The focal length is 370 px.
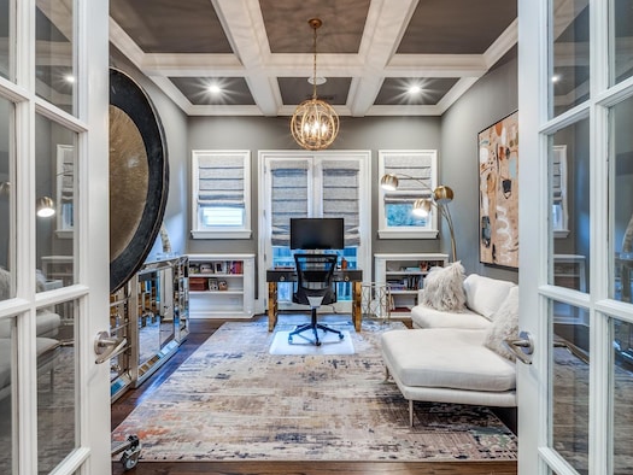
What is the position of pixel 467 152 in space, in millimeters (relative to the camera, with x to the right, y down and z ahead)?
(1809, -1020, 4392)

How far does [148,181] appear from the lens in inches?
54.6

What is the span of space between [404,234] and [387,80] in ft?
6.97

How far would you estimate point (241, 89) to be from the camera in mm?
4591

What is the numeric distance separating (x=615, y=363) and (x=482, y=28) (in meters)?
3.40

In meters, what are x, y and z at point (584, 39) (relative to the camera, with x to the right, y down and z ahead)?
(0.54, -0.40, 0.74)

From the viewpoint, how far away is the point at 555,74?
2.77 feet

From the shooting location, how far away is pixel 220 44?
3.51 m

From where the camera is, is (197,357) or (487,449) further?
(197,357)

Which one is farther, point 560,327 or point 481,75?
point 481,75

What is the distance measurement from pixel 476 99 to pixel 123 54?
3699 mm

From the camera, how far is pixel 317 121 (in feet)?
12.0

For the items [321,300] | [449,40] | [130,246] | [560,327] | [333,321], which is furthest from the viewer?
[333,321]

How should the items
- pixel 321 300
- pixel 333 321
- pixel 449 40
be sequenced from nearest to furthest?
pixel 449 40, pixel 321 300, pixel 333 321

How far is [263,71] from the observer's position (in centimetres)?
379

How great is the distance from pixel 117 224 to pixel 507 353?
7.25 ft

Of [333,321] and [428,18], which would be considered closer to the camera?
[428,18]

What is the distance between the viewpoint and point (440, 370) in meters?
2.15

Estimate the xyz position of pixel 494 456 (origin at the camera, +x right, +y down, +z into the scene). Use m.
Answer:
(0.95, 1.16, 1.96)

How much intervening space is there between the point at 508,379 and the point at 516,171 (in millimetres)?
1893

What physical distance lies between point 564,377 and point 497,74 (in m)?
3.63

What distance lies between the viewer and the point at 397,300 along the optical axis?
5421 millimetres

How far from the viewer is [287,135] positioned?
534 cm
